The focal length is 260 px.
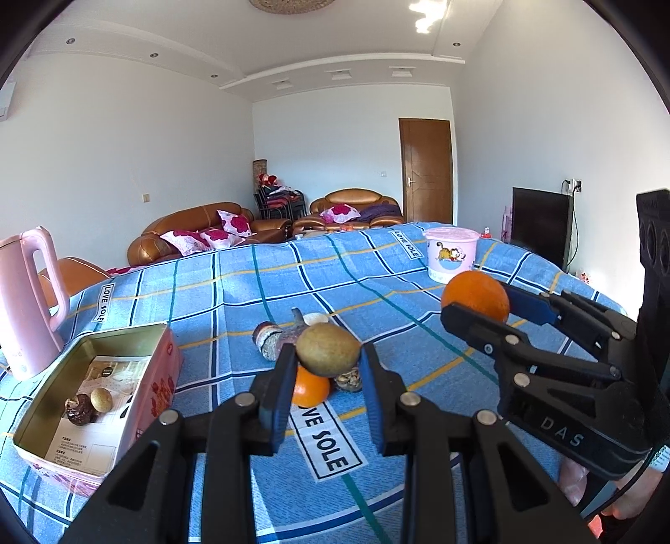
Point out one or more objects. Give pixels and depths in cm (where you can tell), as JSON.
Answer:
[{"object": "pink kettle", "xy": [25, 293]}, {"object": "brown-green kiwi", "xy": [329, 350], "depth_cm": 10.9}, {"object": "open tin box", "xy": [50, 423]}]

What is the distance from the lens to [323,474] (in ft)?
0.436

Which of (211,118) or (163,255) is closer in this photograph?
(163,255)

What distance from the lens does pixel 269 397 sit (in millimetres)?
78

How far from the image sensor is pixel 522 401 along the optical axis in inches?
2.63

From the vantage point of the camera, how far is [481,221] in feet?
10.299

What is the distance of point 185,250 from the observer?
1984 millimetres

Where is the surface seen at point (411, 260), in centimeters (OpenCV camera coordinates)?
(16.8, -5.2, 49.0)

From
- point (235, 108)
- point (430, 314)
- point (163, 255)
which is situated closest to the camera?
point (430, 314)

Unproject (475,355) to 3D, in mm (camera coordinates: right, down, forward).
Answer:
(147, 69, 218)

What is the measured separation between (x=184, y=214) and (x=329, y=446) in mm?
2979

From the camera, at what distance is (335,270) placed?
0.457m

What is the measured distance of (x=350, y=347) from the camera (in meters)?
0.112

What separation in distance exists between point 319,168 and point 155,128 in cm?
273.0

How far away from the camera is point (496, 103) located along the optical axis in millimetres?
2039

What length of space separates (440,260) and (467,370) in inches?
9.33

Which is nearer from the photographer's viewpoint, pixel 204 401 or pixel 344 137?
pixel 204 401

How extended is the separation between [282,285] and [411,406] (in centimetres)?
36.0
